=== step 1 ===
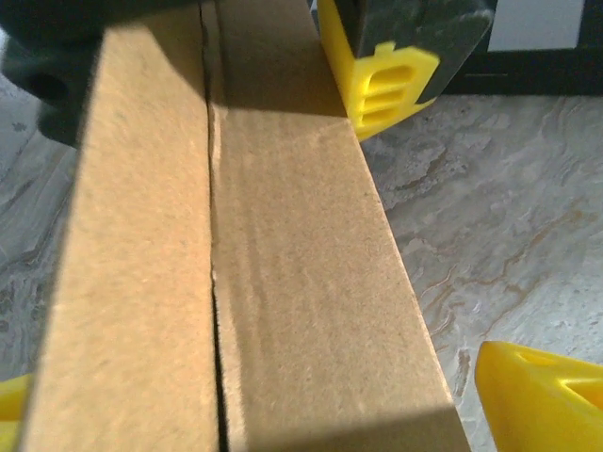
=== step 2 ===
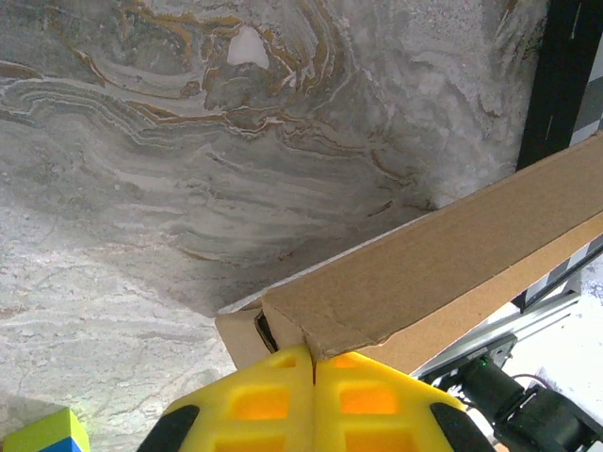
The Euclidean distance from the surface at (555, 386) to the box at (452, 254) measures 82.5 centimeters.
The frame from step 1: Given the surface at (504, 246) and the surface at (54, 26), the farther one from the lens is the surface at (504, 246).
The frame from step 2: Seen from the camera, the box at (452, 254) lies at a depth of 11.6 centimeters.
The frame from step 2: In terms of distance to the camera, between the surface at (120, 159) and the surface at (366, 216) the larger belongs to the surface at (366, 216).
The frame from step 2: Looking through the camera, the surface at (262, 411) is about 7.2 centimeters away.
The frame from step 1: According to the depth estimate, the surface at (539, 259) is 19.7 centimeters from the camera.
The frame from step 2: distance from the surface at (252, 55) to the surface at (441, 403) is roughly 16.8 centimeters
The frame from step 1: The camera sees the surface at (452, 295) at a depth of 20.8 centimeters.
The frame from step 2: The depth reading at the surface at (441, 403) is 6.2 centimeters.
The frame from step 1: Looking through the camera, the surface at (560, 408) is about 6.4 centimeters away.
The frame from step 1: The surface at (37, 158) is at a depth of 41.7 centimeters.
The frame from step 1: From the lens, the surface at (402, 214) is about 23.3 centimeters away.
